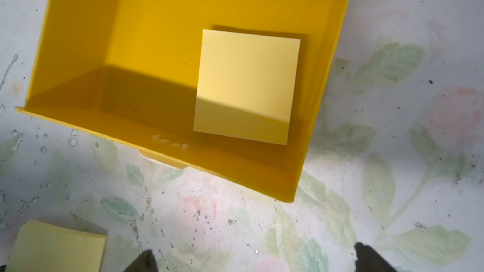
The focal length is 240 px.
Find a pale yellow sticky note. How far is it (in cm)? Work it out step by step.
Position in the image: (248, 63)
Edges: (198, 81), (293, 92)
Span in the image = √((293 − 198)² + (92 − 81)²) = 96 px
True span ≈ 7.7 cm
Depth = focal length × true span ÷ span in the image = 240 × 7.7 ÷ 96 = 19.2 cm
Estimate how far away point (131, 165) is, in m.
0.214
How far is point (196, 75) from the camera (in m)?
0.207
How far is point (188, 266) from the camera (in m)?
0.208
